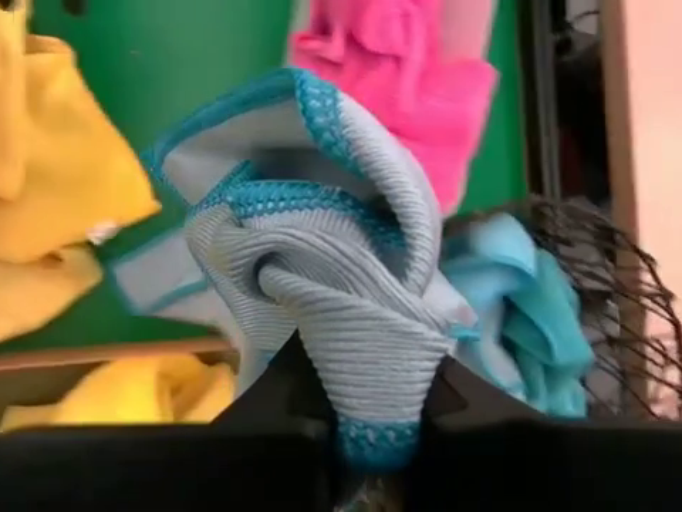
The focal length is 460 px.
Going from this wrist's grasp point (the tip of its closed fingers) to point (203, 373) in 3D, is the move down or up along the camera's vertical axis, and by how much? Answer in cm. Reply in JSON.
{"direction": "down", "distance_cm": 6.6}

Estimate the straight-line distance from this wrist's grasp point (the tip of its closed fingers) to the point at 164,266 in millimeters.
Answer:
257

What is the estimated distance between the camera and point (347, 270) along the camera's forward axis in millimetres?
79

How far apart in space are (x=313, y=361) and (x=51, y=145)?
0.976 ft

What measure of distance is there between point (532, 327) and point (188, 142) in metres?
0.31

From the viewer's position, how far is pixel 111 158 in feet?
1.01

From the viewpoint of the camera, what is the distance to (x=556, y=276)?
1.170 feet

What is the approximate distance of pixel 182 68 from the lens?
13.55 inches

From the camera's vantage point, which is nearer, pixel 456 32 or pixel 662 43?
pixel 456 32

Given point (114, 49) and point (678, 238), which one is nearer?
point (114, 49)

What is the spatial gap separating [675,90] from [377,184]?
0.60 m

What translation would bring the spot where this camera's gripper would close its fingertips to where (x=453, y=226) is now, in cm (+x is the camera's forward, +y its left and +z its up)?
(21.9, -7.8, 3.9)

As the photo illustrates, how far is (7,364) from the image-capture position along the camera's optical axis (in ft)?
0.82

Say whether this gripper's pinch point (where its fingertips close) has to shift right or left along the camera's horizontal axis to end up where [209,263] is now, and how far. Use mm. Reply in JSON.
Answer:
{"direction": "left", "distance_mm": 27}

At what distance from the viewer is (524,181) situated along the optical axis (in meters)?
0.48

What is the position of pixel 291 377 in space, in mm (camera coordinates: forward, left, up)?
(69, 8, -18)

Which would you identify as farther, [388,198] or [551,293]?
[551,293]

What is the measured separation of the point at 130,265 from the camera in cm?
32.8

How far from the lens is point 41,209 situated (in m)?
0.28

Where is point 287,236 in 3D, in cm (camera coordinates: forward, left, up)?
(8.2, 1.0, 0.3)

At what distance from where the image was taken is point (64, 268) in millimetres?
284

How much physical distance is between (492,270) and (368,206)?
25.5cm

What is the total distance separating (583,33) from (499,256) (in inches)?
13.23

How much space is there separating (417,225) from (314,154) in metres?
0.02

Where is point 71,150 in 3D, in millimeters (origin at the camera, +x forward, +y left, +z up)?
(294, 182, 72)

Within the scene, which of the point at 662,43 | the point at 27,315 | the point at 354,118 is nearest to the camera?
the point at 354,118

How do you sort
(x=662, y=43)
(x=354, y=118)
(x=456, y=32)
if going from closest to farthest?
(x=354, y=118), (x=456, y=32), (x=662, y=43)
